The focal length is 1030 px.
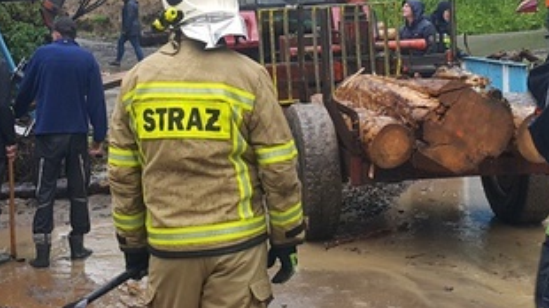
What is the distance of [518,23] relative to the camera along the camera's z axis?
2076cm

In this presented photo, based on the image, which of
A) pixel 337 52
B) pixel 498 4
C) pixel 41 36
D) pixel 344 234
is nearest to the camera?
pixel 344 234

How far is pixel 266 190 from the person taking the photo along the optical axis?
3.89 metres

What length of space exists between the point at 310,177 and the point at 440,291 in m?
1.28

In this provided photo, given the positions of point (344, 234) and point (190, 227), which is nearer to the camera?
point (190, 227)

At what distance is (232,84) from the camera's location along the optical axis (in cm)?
378

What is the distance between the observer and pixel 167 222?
3.79 meters

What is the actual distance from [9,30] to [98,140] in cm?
1075

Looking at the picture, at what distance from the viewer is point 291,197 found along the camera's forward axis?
3909mm

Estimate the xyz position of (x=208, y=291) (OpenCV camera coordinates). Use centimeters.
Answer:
(-24, 50, 380)

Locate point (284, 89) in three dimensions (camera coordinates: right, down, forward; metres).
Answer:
(0.09, -0.61, 9.72)

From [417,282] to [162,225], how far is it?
3559mm

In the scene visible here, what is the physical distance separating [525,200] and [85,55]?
3.61 meters

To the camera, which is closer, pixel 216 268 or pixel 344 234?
pixel 216 268

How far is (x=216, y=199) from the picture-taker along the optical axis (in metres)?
3.78

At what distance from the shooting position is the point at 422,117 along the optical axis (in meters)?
7.14

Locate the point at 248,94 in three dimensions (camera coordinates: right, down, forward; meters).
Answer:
(-0.09, -0.22, 3.80)

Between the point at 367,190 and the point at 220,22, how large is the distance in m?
6.49

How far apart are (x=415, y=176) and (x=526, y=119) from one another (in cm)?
88

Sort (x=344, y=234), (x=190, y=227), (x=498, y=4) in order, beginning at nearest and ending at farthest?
(x=190, y=227), (x=344, y=234), (x=498, y=4)

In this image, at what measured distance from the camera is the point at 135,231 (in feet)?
13.0

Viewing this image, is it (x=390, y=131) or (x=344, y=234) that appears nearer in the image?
(x=390, y=131)

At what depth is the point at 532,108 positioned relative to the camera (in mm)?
7359
